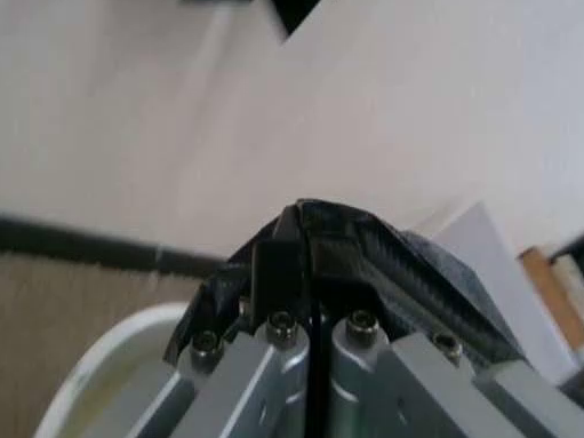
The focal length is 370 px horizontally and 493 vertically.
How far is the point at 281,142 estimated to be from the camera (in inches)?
22.37

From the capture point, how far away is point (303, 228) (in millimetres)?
138

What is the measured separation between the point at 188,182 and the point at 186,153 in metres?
0.05

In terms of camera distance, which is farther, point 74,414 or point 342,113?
point 342,113

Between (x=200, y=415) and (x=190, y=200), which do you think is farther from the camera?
(x=190, y=200)

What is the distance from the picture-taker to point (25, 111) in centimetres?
36.5

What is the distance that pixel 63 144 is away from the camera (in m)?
0.41

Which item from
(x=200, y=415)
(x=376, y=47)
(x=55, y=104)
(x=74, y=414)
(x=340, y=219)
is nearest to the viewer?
(x=200, y=415)

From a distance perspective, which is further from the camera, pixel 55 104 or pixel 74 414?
pixel 55 104

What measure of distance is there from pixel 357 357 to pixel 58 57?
1.247 ft

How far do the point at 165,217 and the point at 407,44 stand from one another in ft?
1.32

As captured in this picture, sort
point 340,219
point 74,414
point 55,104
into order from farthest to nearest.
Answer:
1. point 55,104
2. point 74,414
3. point 340,219

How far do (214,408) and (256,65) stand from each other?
422 mm

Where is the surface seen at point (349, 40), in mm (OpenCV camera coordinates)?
(73, -172, 488)

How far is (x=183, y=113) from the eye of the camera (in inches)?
17.99

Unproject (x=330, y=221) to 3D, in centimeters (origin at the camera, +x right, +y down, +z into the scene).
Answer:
(1.4, 0.1, 14.1)

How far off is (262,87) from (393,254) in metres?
0.38

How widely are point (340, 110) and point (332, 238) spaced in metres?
0.46

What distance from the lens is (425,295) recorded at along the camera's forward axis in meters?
0.12

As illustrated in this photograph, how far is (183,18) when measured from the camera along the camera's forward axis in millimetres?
375

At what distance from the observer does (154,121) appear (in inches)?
17.51

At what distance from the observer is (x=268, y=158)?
580 mm

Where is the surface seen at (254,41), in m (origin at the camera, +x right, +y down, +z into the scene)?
(-0.044, -0.154, 0.432)
